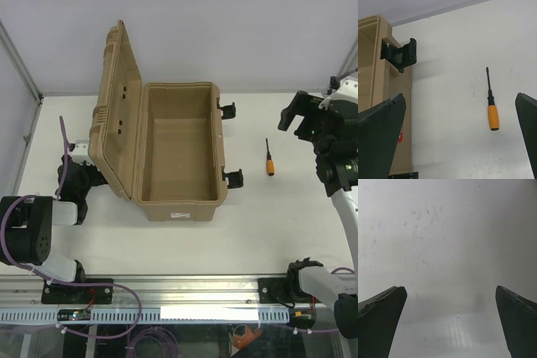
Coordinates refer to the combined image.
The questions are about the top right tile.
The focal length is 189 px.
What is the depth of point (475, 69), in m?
0.498
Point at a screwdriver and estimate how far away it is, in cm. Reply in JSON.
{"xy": [490, 99], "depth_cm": 44.7}
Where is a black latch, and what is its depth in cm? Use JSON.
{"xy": [400, 53], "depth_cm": 41.4}
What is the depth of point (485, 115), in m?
0.445
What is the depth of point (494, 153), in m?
0.409
